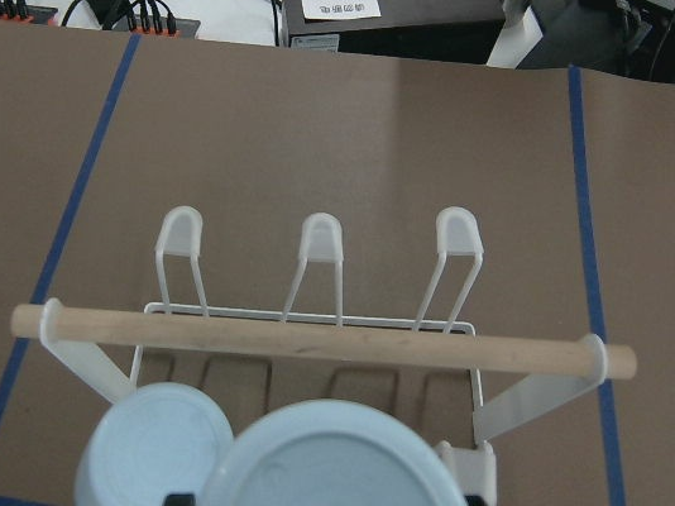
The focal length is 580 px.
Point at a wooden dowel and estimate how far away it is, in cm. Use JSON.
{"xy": [238, 335], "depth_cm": 23.6}
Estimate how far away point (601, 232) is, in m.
0.44
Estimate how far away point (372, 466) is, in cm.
15.6
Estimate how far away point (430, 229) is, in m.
0.45
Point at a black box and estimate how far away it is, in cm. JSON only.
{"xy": [443, 15], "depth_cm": 60.4}
